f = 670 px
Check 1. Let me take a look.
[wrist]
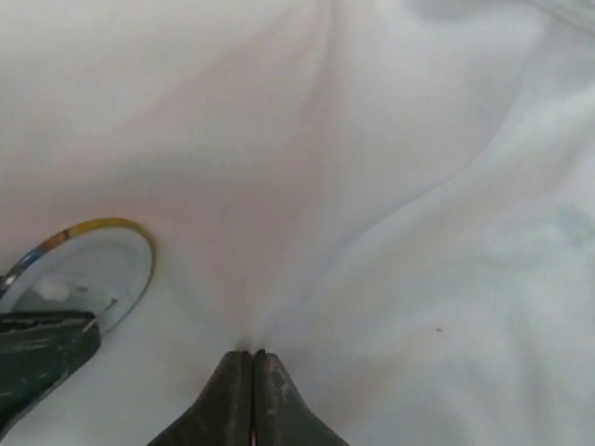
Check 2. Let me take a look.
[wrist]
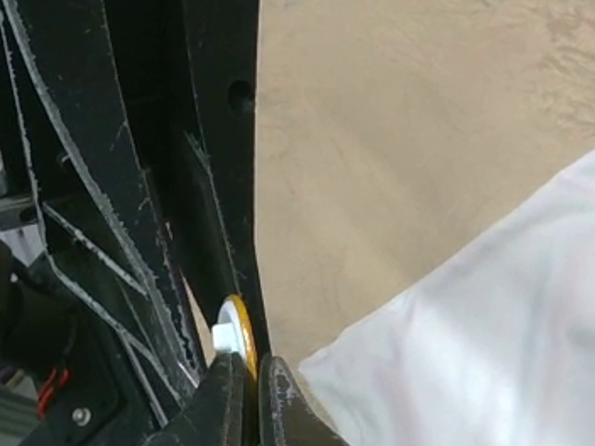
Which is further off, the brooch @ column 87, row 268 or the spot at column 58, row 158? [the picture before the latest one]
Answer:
Probably the spot at column 58, row 158.
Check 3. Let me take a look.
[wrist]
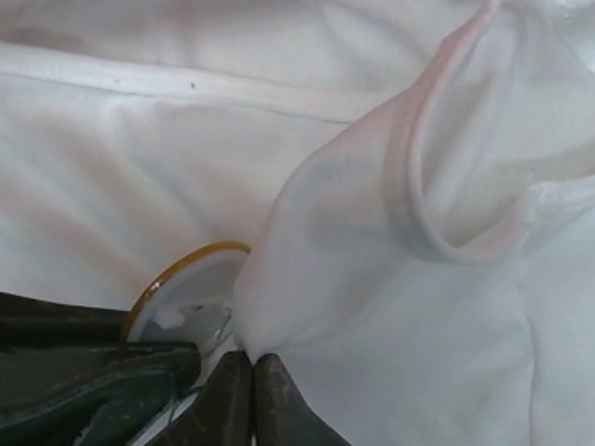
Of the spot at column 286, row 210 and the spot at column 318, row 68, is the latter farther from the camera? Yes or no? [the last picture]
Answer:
Yes
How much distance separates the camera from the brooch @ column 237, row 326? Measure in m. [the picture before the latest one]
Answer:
Depth: 0.157 m.
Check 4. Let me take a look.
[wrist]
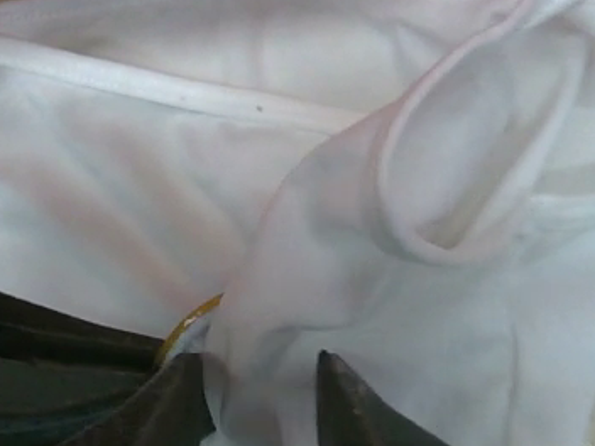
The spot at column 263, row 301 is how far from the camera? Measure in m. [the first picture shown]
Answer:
Its depth is about 0.159 m.
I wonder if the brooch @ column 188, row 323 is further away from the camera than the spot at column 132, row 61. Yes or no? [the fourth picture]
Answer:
No
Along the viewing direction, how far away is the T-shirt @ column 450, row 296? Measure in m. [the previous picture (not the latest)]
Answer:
Roughly 0.158 m.
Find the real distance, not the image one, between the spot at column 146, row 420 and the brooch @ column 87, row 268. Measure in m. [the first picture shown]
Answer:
The distance is about 0.048 m.
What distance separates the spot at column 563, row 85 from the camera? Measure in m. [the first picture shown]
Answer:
Close to 0.148 m.
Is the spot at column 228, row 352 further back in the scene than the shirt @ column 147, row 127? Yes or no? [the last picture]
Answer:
No
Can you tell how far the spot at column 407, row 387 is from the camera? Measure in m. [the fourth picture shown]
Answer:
0.161 m or so.
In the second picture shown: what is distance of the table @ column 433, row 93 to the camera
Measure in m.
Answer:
The camera is 0.464 m from the table @ column 433, row 93.
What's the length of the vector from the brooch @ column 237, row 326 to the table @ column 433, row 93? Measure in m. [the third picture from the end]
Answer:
Just about 0.344 m.
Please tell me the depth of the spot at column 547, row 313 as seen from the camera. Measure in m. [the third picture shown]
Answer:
Around 0.158 m.
